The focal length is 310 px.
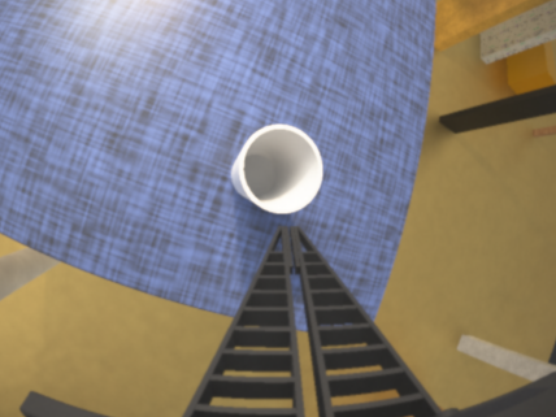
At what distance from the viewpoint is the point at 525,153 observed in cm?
193.3

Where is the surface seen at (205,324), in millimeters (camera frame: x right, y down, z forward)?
(-274, 452, 1118)

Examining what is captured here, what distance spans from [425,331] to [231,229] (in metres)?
1.663

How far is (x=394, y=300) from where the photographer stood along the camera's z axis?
143.1 cm

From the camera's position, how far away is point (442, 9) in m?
1.470

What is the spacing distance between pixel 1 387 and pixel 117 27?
1.536 metres

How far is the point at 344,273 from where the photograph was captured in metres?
0.362

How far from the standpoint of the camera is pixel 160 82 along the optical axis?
28.1cm

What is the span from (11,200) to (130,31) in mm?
221

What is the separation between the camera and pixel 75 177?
256 millimetres

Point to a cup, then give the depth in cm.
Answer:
[278,169], 31.5 cm

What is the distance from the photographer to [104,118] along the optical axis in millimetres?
263

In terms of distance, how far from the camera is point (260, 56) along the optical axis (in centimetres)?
31.7

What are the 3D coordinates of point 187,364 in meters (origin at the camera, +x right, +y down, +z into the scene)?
(-0.352, 0.632, 1.095)

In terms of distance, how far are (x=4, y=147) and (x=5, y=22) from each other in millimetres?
156
